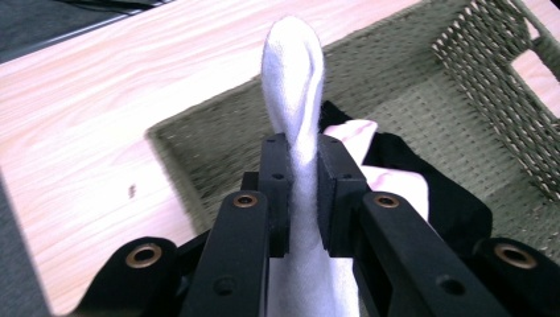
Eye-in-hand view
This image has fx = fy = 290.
nearest pick (the spot at (312, 252), the spot at (386, 266)) = the spot at (386, 266)
the spot at (21, 66) depth value = 34.6 cm
distance from camera to the spot at (57, 36) = 116.5 cm
distance from the spot at (57, 36) to the spot at (315, 79) = 148.8 cm
camera-to-spot at (235, 38) distance = 38.6 cm
